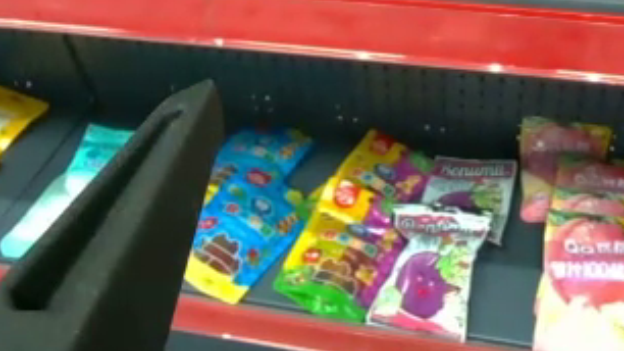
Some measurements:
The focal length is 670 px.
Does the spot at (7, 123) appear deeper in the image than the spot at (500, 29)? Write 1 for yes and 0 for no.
1

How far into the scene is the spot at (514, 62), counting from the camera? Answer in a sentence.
The camera is 378 millimeters from the spot at (514, 62).

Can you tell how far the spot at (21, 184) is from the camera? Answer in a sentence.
The camera is 934 millimeters from the spot at (21, 184).

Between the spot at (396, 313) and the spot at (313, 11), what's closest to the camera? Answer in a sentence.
The spot at (313, 11) sits closer.

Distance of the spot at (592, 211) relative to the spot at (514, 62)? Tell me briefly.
387 millimeters or so.

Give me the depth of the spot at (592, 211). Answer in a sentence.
The depth is 698 millimeters.

